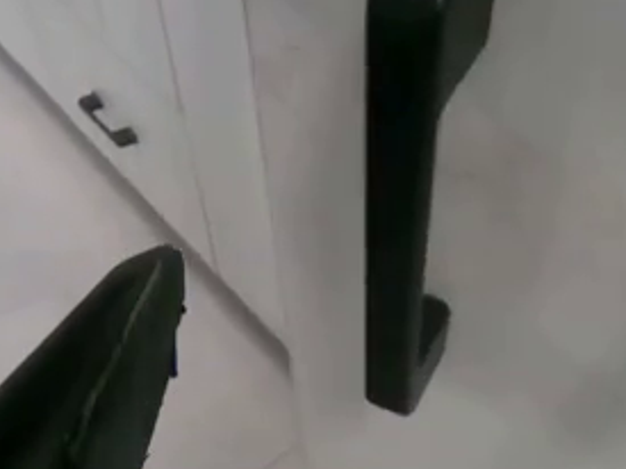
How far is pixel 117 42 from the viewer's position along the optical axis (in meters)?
0.768

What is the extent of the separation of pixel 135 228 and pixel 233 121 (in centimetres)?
48.1

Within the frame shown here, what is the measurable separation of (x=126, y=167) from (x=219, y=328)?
8.89 inches

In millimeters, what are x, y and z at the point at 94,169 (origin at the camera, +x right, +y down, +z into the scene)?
(-314, -93, 1152)

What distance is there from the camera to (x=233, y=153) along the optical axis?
2.130 feet

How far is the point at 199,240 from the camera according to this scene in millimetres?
840

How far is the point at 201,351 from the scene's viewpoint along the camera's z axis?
913 mm

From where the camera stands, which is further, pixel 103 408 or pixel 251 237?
pixel 251 237

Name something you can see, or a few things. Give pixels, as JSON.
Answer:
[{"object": "handle", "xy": [417, 155]}]

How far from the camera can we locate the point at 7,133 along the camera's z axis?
48.14 inches

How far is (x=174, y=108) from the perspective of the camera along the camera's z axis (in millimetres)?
720

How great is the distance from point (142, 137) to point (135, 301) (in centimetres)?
75.4

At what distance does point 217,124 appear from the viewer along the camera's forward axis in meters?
0.648

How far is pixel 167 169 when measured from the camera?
81.8 centimetres

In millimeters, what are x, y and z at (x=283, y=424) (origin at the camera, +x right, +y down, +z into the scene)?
(-32, 213, 834)

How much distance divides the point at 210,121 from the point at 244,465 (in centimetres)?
37.2
